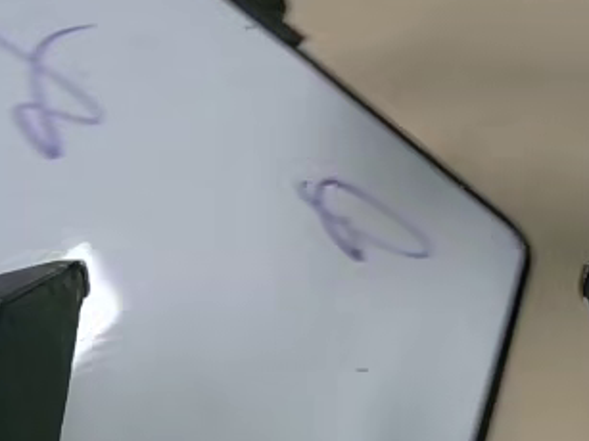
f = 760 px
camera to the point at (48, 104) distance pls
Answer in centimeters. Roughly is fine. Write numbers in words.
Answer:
twenty-one centimetres
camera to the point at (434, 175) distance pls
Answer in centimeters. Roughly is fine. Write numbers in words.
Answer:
twenty-eight centimetres
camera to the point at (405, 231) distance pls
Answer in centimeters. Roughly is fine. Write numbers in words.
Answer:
twenty-five centimetres
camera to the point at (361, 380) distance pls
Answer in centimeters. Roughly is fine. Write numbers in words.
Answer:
twenty-one centimetres
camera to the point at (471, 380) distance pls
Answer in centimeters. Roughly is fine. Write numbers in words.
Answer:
twenty-two centimetres
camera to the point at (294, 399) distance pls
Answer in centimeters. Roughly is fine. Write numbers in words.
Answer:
nineteen centimetres
